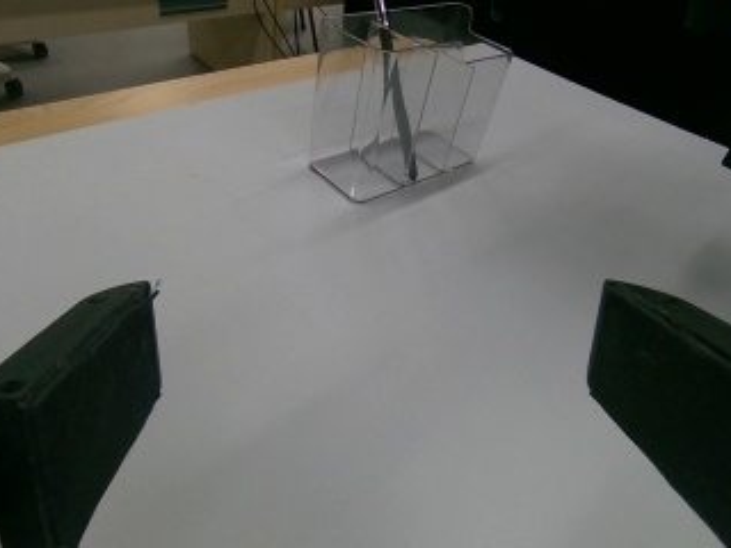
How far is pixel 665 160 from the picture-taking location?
45.2 cm

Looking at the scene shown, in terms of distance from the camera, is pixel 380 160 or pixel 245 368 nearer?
pixel 245 368

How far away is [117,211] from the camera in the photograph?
0.953 feet

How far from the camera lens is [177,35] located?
2083 mm

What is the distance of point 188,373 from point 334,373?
0.066 metres

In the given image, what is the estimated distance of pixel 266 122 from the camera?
39.8 centimetres

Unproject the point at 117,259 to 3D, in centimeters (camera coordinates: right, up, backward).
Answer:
(-13.6, 0.8, -26.1)

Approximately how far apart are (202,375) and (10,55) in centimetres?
213.9

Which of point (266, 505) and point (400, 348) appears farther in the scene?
point (400, 348)

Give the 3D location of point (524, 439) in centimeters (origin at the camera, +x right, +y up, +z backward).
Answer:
(6.9, -7.2, -22.3)

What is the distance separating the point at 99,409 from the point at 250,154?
0.314 meters

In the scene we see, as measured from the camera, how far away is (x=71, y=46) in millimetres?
1855

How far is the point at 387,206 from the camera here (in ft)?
1.106

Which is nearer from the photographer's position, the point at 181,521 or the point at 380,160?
the point at 181,521

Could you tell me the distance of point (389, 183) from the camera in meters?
0.341

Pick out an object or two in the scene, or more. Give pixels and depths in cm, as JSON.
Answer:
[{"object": "holder", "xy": [410, 108], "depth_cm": 30.4}]

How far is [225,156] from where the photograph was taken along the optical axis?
0.352 m

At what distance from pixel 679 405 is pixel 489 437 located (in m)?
0.149
